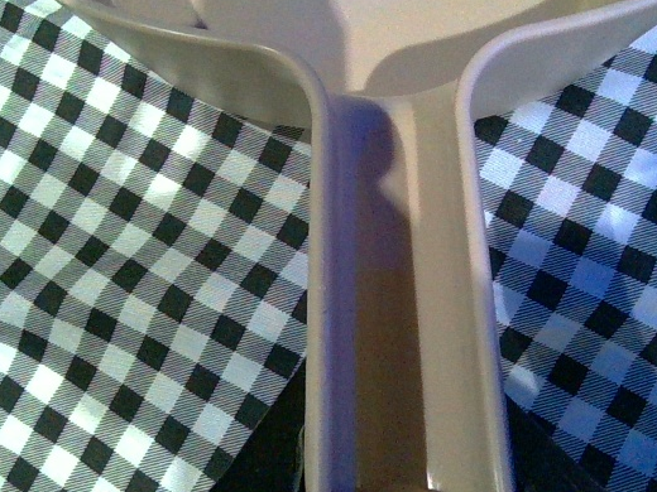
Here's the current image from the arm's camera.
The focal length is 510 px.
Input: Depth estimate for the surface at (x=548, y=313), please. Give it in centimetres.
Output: about 15.4 centimetres
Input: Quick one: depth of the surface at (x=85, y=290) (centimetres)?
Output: about 17.5 centimetres
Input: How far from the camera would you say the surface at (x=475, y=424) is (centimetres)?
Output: about 7.1 centimetres
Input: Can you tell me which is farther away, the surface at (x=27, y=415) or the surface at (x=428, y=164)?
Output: the surface at (x=27, y=415)
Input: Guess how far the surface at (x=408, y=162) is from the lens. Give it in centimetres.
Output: about 10.1 centimetres
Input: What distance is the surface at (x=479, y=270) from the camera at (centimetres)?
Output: about 7.5 centimetres
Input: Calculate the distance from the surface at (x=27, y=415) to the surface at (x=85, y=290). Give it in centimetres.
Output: about 4.9 centimetres
